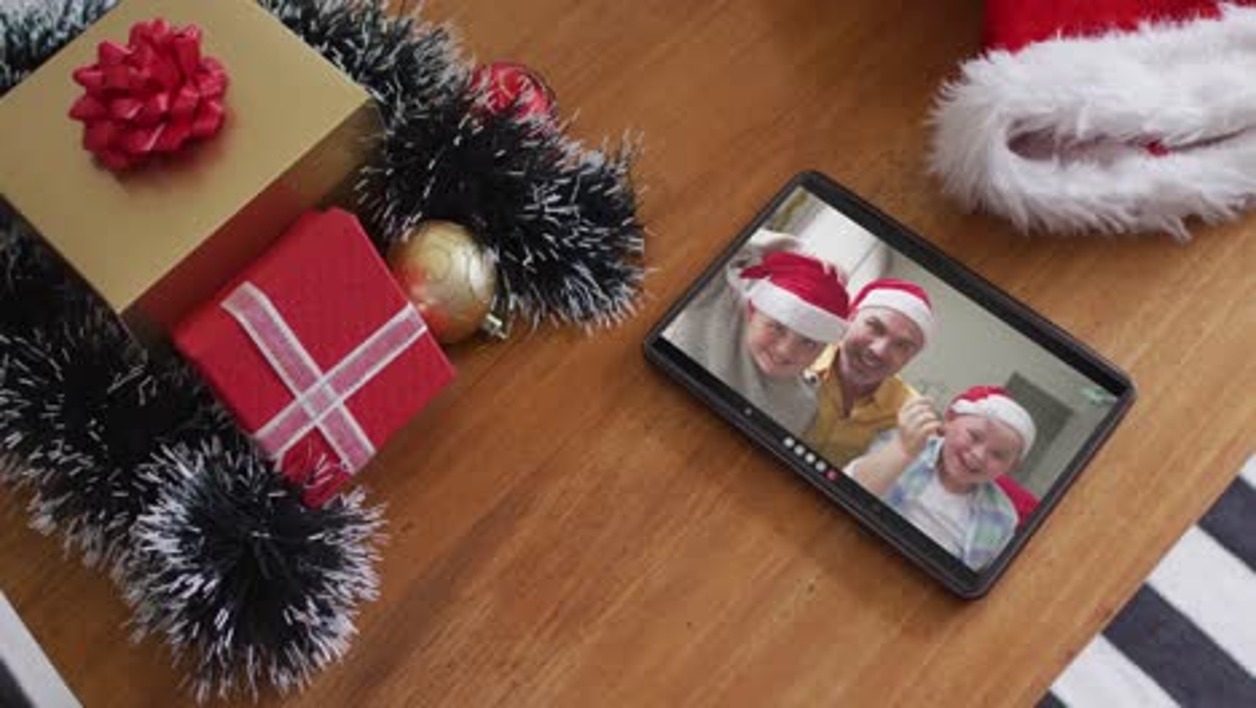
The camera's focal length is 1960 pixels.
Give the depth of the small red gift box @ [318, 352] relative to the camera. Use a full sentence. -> Along the camera's viewing axis, the small red gift box @ [318, 352] is 101.5cm out.
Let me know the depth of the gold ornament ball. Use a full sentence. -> From where the picture was taken, the gold ornament ball is about 104.9cm away.
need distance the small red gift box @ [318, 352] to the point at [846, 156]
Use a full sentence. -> The actual distance between the small red gift box @ [318, 352] and the point at [846, 156] is close to 32.7cm.
